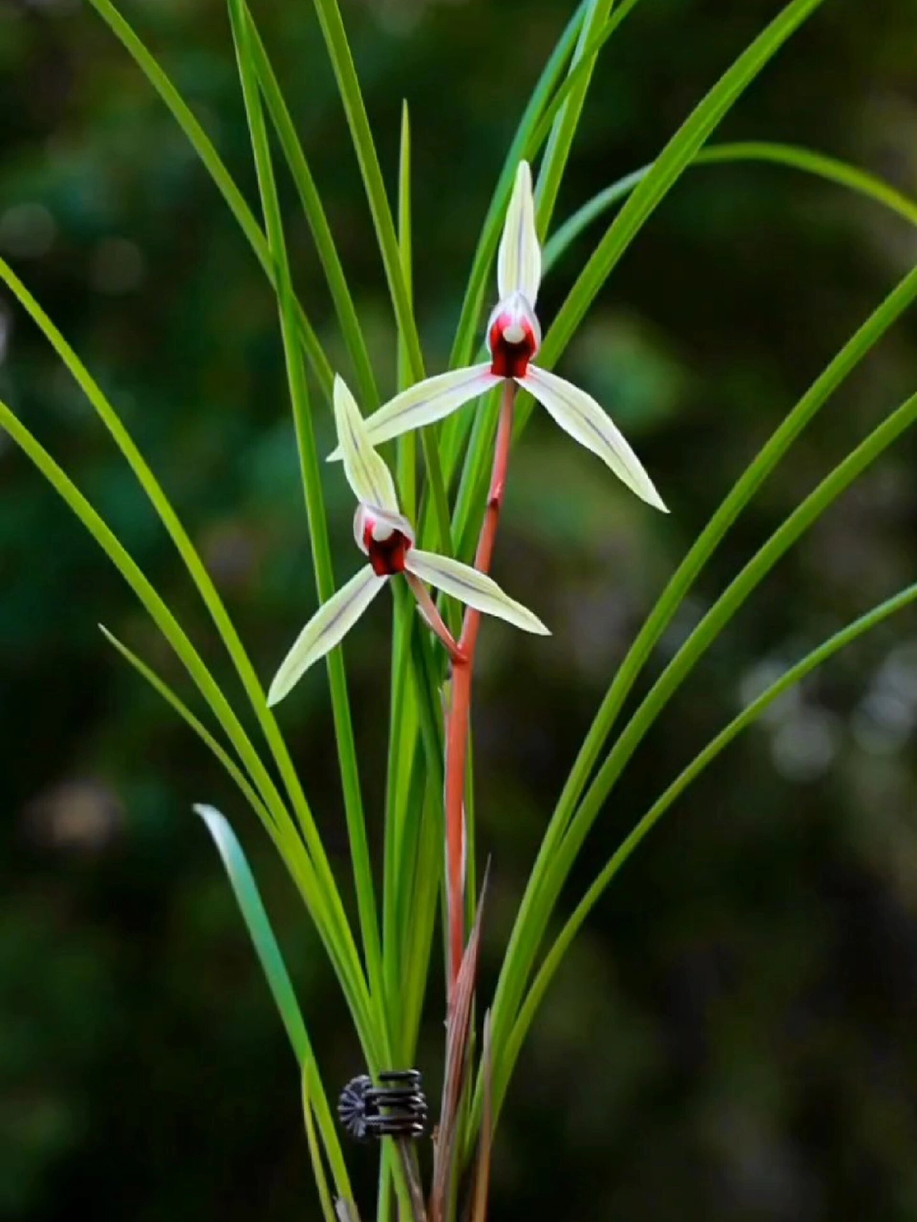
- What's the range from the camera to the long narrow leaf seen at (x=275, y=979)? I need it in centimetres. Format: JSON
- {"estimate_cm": 46.3}
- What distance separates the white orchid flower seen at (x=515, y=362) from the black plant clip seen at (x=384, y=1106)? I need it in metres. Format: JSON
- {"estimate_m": 0.131}
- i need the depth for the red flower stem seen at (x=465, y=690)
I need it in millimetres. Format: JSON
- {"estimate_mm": 411}
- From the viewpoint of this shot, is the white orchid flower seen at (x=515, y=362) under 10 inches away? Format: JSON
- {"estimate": false}
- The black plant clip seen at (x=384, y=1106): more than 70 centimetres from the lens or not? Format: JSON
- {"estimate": false}
